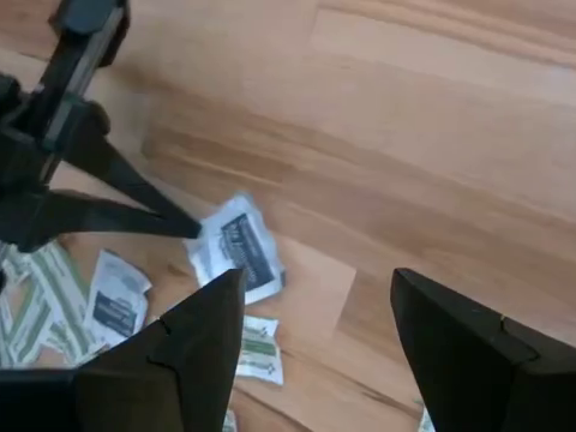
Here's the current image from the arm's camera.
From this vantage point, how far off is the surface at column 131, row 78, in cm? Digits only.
22.6
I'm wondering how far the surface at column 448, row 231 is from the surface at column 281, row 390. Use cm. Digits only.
11.6
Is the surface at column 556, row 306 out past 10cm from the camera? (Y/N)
Y
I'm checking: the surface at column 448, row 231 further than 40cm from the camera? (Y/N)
N
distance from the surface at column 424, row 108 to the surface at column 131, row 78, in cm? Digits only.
16.7
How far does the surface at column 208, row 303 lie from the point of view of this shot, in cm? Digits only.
8.1
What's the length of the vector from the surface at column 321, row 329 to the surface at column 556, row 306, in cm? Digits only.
9.6
